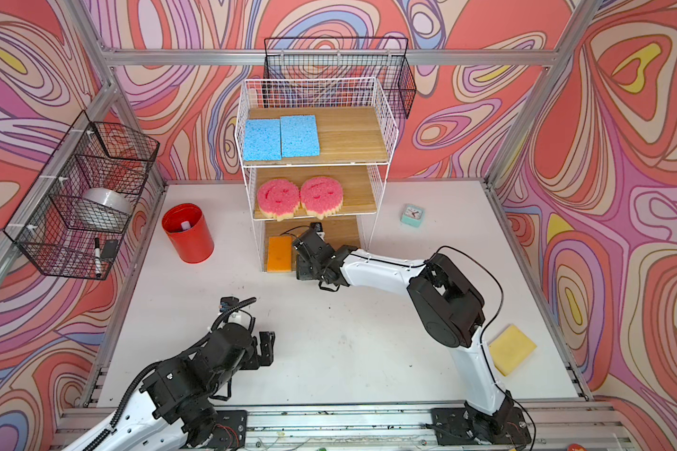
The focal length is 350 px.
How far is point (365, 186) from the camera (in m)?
0.873
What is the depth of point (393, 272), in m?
0.607
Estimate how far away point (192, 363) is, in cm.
58.8
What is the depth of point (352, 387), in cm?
81.4
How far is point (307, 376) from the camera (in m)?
0.820
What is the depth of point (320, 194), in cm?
80.8
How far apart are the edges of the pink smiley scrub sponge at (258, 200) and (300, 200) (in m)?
0.097
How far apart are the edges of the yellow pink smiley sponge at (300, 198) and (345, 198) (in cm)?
10.3
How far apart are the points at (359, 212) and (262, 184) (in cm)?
24.2
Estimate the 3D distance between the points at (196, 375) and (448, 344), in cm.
42.0
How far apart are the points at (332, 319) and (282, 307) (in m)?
0.137
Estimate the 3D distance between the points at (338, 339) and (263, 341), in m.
0.244
